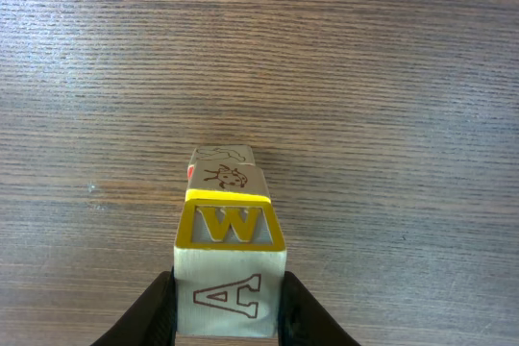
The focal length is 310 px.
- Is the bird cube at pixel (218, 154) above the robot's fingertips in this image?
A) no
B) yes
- B)
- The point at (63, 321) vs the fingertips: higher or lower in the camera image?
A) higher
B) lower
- B)
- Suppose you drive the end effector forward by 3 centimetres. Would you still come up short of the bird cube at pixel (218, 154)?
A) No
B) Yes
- B)
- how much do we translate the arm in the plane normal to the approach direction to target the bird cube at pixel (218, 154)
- 0.5 centimetres left / 1.6 centimetres up
